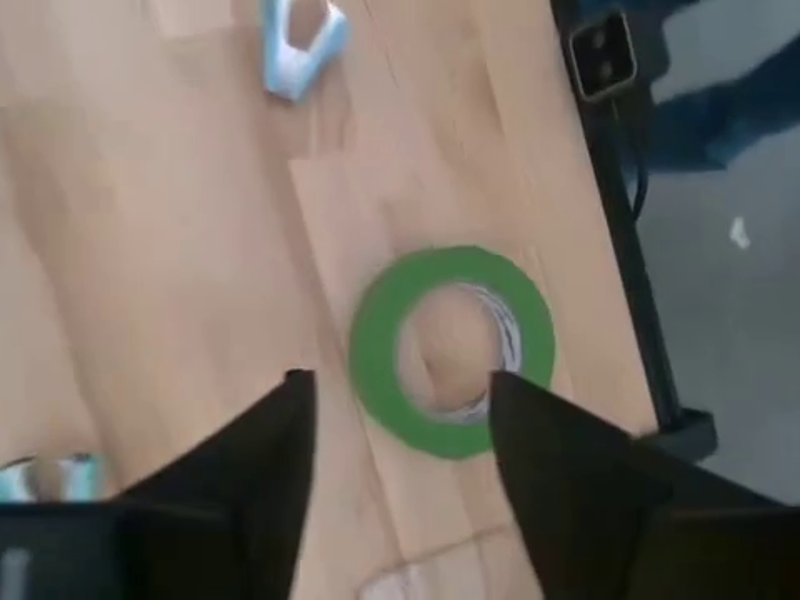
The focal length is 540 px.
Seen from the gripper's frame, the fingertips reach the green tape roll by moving 1.7 in to the right, 4.7 in down and 6.6 in forward.
